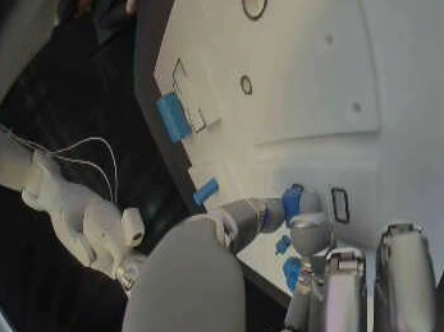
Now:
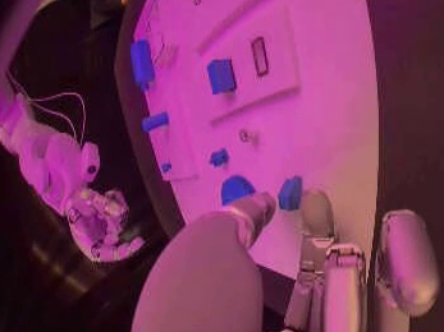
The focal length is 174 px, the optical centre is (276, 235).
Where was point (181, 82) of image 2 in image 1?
[229, 157]
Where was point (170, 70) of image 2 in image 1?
[213, 138]
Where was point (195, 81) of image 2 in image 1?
[250, 168]
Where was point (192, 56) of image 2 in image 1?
[243, 141]
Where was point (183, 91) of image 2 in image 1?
[234, 168]
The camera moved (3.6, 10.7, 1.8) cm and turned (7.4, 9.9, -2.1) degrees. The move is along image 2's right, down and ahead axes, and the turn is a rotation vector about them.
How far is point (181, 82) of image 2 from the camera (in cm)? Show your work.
Same point in image 1: (229, 157)
Lens distortion: too large to triangulate
Depth ≈ 17.0 cm
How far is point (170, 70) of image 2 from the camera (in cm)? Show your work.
Same point in image 1: (213, 138)
Lens distortion: too large to triangulate
Depth ≈ 17.2 cm
